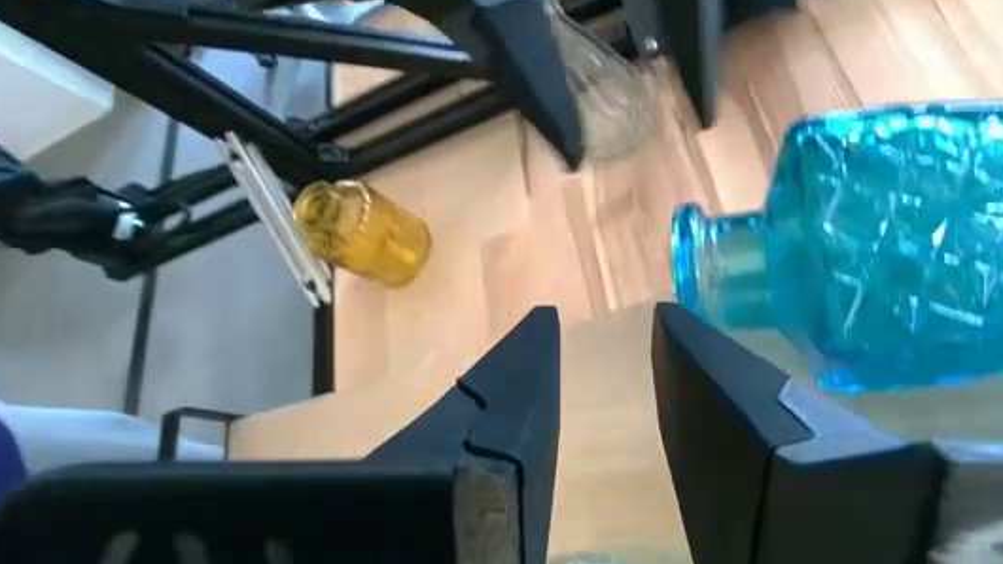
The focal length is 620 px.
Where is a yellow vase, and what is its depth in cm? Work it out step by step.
Location: (369, 237)
Edge pixels: (300, 195), (421, 268)
Apparent span = sqrt((421 - 300)^2 + (268 - 195)^2) = 141 px
Real span ≈ 10.4 cm
Depth = focal length * real span / apparent span = 620 * 10.4 / 141 = 45.7 cm
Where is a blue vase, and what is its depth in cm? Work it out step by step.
Location: (933, 256)
Edge pixels: (901, 106), (917, 385)
Apparent span = sqrt((917 - 901)^2 + (385 - 106)^2) = 279 px
Real span ≈ 7.2 cm
Depth = focal length * real span / apparent span = 620 * 7.2 / 279 = 16.0 cm
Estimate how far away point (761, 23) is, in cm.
43.0
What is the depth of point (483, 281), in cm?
45.1
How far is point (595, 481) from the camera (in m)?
0.218
